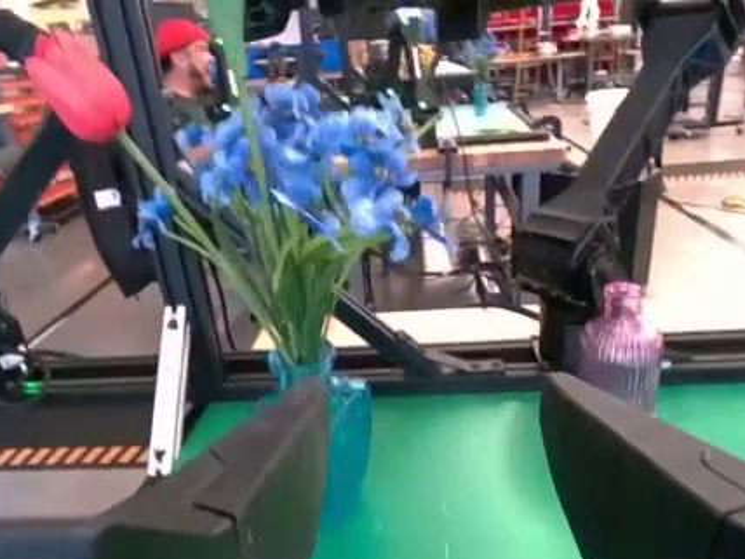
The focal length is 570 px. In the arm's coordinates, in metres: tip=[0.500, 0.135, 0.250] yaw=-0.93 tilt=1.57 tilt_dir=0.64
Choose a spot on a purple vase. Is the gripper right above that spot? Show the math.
Purple vase: at (618, 349)
Spot straight below the gripper: below the image
Error right in the image ≈ 0.159 m
Error up in the image ≈ 0.290 m
Image right, in the arm's axes = (cos(yaw), sin(yaw)) = (cos(-0.93), sin(-0.93)) = (0.598, -0.802)
Image up, in the arm's axes = (-sin(yaw), cos(yaw)) = (0.802, 0.598)
Move = error right * image right + error up * image up = 0.159 * (0.598, -0.802) + 0.290 * (0.802, 0.598) = (0.328, 0.046) m
New position = tip + move = (0.500, 0.135) + (0.328, 0.046) = (0.828, 0.181) m
Length of the move = sqrt(0.328^2 + 0.046^2) = 0.331 m
Lined up (within 0.02 m)? 0.331 >= 0.02, so no
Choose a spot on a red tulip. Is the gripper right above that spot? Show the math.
Red tulip: at (77, 86)
Spot straight below the gripper: below the image
Error right in the image ≈ -0.142 m
Error up in the image ≈ 0.184 m
Image right, in the arm's axes = (cos(yaw), sin(yaw)) = (cos(-0.93), sin(-0.93)) = (0.598, -0.802)
Image up, in the arm's axes = (-sin(yaw), cos(yaw)) = (0.802, 0.598)
Move = error right * image right + error up * image up = -0.142 * (0.598, -0.802) + 0.184 * (0.802, 0.598) = (0.063, 0.224) m
New position = tip + move = (0.500, 0.135) + (0.063, 0.224) = (0.563, 0.359) m
Length of the move = sqrt(0.063^2 + 0.224^2) = 0.233 m
Lined up (within 0.02 m)? 0.233 >= 0.02, so no
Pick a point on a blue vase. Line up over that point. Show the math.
Blue vase: at (349, 432)
Spot straight below the gripper: below the image
Error right in the image ≈ -0.044 m
Error up in the image ≈ 0.235 m
Image right, in the arm's axes = (cos(yaw), sin(yaw)) = (cos(-0.93), sin(-0.93)) = (0.598, -0.802)
Image up, in the arm's axes = (-sin(yaw), cos(yaw)) = (0.802, 0.598)
Move = error right * image right + error up * image up = -0.044 * (0.598, -0.802) + 0.235 * (0.802, 0.598) = (0.162, 0.176) m
New position = tip + move = (0.500, 0.135) + (0.162, 0.176) = (0.662, 0.311) m
Length of the move = sqrt(0.162^2 + 0.176^2) = 0.239 m
Lined up to begin with (within 0.02 m)? 0.239 >= 0.02, so no
